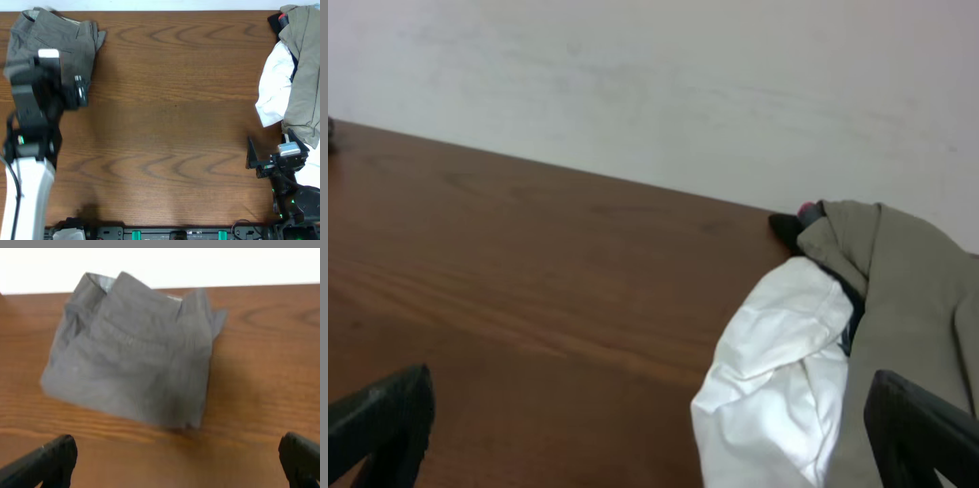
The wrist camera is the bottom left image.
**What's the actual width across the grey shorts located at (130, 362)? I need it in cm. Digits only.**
26.8

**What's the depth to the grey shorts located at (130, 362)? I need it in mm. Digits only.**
358

